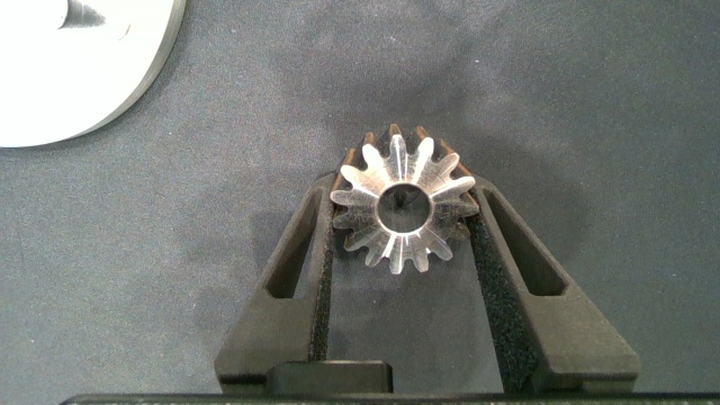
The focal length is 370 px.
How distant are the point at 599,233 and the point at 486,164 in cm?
4.9

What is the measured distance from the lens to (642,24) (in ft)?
0.359

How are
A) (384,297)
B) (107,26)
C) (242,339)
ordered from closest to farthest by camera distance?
(242,339)
(107,26)
(384,297)

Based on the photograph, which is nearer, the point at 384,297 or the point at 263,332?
the point at 263,332

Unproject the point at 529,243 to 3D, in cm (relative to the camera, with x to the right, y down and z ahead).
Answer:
(4.0, 1.0, 8.8)

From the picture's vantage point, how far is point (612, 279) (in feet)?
0.440

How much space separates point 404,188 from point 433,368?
84 millimetres

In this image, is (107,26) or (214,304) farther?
(214,304)

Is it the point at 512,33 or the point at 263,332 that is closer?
the point at 263,332

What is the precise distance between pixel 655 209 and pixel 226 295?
16.1 cm

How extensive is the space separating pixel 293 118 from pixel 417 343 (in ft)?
0.327

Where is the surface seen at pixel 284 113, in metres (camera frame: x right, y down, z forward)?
(-0.027, -0.030, 0.123)

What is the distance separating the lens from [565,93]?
0.116 m

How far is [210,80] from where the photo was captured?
0.396 ft

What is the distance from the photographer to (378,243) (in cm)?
10.9

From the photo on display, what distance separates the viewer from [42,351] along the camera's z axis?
6.28 inches

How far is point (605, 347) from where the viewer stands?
65 millimetres

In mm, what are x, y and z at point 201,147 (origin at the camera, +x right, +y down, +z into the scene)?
(-57, -19, 128)

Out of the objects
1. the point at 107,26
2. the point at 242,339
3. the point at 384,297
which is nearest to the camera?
the point at 242,339

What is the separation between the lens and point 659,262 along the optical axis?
13.2 cm

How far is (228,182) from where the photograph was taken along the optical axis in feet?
0.431

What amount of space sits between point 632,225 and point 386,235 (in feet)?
0.298

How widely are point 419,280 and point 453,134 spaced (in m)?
0.056
